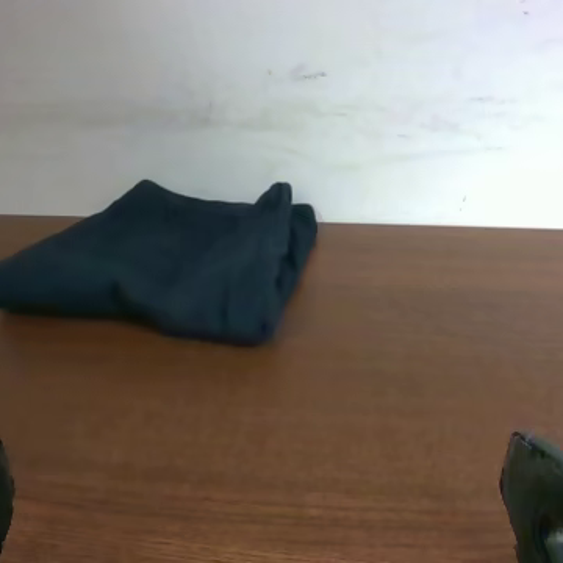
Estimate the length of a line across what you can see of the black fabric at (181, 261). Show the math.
Physical size ≈ 27.7 cm
Edge pixels: (10, 257), (304, 264)
Size in the image = √((304 − 10)² + (264 − 257)²) = 294 px
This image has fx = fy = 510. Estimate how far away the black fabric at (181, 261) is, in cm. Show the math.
Depth = focal length × physical size ÷ size in the image = 510 × 27.7 ÷ 294 = 48.1 cm
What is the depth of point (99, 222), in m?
0.55
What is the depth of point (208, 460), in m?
0.31
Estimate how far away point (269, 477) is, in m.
0.30
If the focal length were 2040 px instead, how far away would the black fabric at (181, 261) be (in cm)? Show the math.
Depth = focal length × physical size ÷ size in the image = 2040 × 27.7 ÷ 294 = 192.2 cm
